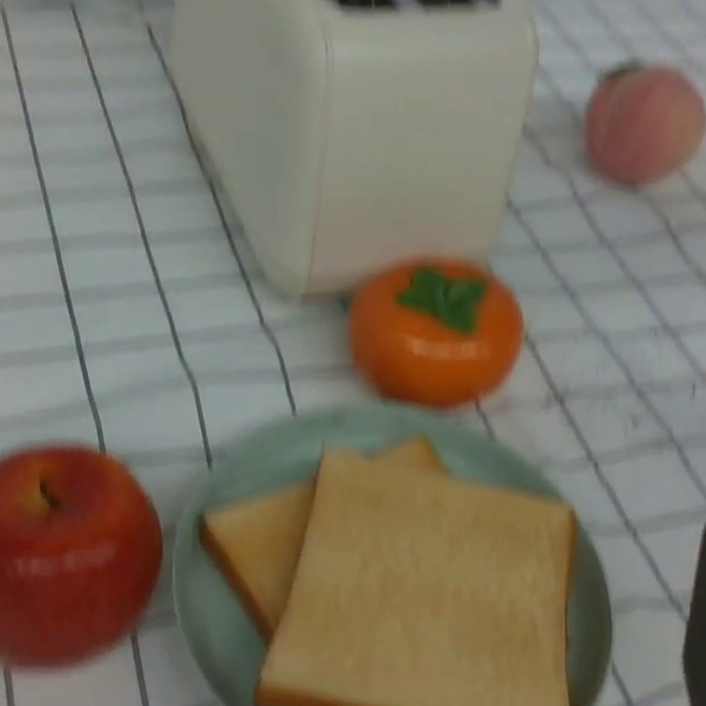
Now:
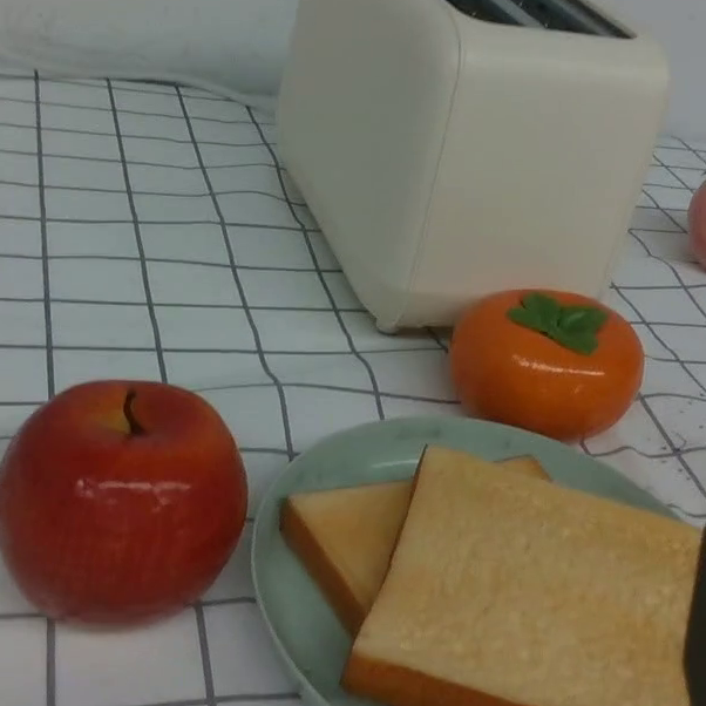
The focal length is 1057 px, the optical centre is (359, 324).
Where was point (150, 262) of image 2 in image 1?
[64, 243]
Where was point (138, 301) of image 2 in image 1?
[56, 294]
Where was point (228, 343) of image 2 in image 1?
[145, 331]
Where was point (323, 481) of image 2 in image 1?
[236, 487]
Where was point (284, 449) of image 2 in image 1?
[201, 450]
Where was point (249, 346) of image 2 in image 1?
[165, 333]
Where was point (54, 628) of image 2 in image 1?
[10, 672]
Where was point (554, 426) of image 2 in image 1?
[444, 398]
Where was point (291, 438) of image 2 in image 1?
[207, 436]
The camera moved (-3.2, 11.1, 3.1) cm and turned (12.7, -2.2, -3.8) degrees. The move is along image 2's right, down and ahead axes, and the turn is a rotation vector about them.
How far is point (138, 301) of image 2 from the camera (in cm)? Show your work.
In image 1: (56, 294)
Lens distortion: small
Without the rotation = (56, 294) rotated by (-12.7, 2.2, 3.8) degrees = (90, 511)
Shift in y = 511 − 301 = 210 px
Pixels from centre = 511 − 324 = 187 px
Depth = (focal length × move down − pixels from centre × move ahead) / shift = (1057 × 11.1 − 187 × 3.1) / 210 = (11732.7 − 579.7) / 210 = 11153 / 210 = 53.1 cm
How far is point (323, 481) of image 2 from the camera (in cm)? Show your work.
In image 1: (236, 487)
Lens distortion: small
Without the rotation = (236, 487) rotated by (-12.7, 2.2, 3.8) degrees = (252, 730)
Shift in y = 730 − 481 = 249 px
Pixels from centre = 730 − 324 = 406 px
Depth = (focal length × move down − pixels from centre × move ahead) / shift = (1057 × 11.1 − 406 × 3.1) / 249 = (11732.7 − 1258.6) / 249 = 10474.1 / 249 = 42.1 cm
